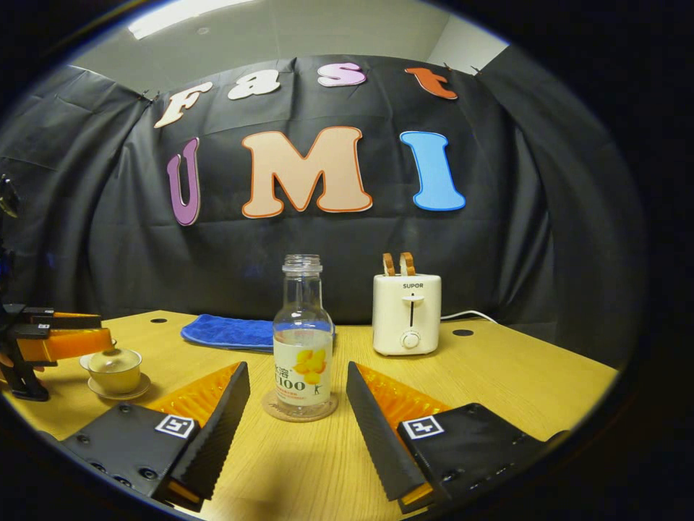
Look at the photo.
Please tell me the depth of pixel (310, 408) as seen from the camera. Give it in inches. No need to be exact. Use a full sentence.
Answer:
Seen from the camera, pixel (310, 408) lies at a depth of 7 in.
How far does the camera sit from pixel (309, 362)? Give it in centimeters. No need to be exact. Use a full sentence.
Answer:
The camera is separated from pixel (309, 362) by 19 cm.
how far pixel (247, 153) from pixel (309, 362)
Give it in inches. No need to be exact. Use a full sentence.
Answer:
The distance of pixel (247, 153) from pixel (309, 362) is about 28 in.
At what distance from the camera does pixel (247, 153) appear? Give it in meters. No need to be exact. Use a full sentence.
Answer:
The distance from the camera to pixel (247, 153) is 0.62 m.
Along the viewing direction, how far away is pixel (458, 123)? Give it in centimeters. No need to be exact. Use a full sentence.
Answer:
The estimated depth of pixel (458, 123) from the camera is 61 cm.
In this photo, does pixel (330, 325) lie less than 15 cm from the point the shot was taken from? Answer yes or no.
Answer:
No.
